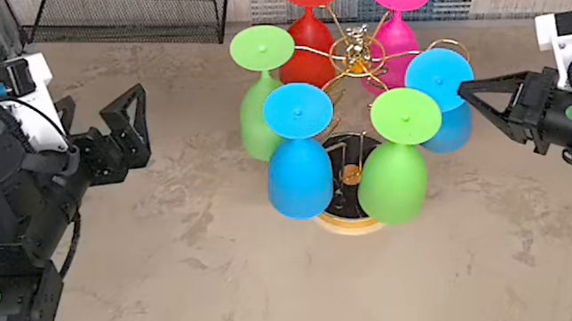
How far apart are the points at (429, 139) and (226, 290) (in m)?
0.40
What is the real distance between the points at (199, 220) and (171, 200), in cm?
5.8
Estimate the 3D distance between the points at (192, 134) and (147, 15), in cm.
28.4
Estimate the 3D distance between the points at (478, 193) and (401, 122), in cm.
35.5
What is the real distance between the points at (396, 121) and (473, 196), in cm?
35.5
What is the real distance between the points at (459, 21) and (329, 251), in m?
0.55
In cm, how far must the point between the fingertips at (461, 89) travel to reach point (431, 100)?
4.3
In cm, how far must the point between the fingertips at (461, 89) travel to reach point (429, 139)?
8.3
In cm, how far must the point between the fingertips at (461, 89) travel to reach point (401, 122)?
8.4
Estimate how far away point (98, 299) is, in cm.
91.4
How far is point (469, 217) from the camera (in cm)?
98.8
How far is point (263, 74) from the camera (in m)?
0.81
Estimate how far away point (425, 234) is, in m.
0.98
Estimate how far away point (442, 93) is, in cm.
74.4
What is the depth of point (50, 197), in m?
0.59
